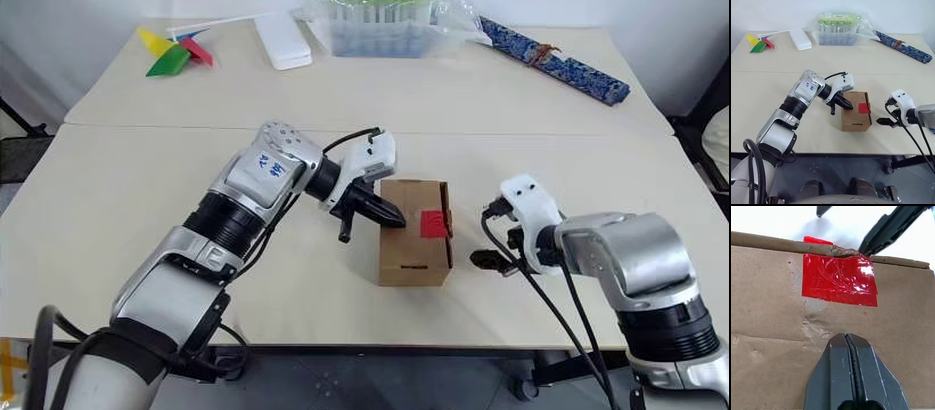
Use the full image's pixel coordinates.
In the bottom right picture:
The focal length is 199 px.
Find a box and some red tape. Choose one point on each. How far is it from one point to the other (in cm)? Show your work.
Box: at (822, 337), depth ≈ 10.5 cm
Red tape: at (839, 281), depth ≈ 12.3 cm
Difference across the image ≈ 3.5 cm
Depth difference = 12.3 − 10.5 = 1.8 cm
Total distance = √(difference across the image² + depth difference²) = √(3.5² + 1.8²) = 3.9 cm
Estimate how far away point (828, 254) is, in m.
0.131
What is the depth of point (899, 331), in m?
0.115
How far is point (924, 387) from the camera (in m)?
0.103
